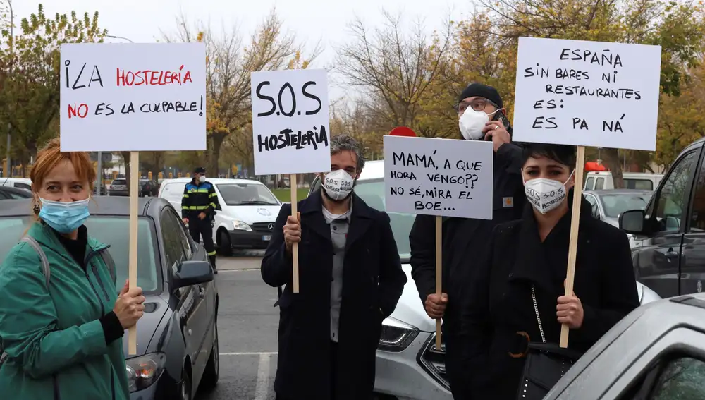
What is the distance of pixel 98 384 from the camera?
8.90 ft

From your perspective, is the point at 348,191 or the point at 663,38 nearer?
the point at 348,191

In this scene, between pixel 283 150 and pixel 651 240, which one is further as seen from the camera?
pixel 651 240

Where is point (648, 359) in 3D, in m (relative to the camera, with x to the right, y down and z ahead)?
(0.67, 0.36, 1.70)

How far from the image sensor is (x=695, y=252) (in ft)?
17.5

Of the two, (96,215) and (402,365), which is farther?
(96,215)

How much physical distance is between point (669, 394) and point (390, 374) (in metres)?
2.79

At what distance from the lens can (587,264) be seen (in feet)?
9.36

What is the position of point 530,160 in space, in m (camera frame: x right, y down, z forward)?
(0.74, -0.16, 3.13)

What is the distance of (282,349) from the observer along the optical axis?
372cm

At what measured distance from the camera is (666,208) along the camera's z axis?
20.2ft

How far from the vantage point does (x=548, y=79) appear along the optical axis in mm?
3176

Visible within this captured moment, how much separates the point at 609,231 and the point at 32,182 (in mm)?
2215

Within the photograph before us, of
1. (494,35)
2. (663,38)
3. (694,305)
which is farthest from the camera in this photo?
(494,35)

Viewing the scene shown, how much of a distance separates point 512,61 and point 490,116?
22880 millimetres

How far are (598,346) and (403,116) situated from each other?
1377 inches

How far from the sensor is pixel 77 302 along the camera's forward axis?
2682 millimetres

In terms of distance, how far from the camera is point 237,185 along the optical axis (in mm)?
18781

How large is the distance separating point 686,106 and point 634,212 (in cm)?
3336

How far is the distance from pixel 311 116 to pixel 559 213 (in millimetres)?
1385

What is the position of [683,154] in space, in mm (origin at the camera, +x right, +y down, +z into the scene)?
(2623, -358, 5934)

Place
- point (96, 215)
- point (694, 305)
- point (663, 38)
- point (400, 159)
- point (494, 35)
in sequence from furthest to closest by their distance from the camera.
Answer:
point (494, 35), point (663, 38), point (96, 215), point (400, 159), point (694, 305)

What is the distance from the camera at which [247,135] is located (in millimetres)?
55062
